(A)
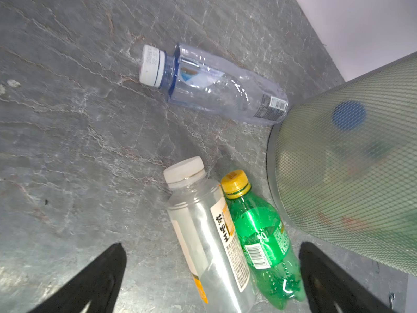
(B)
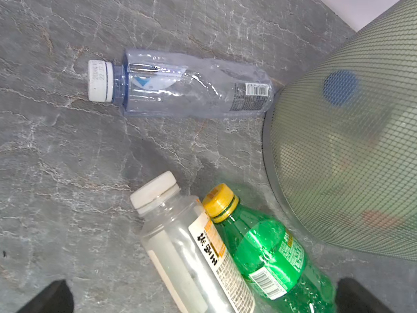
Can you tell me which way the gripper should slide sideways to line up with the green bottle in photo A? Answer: Right.
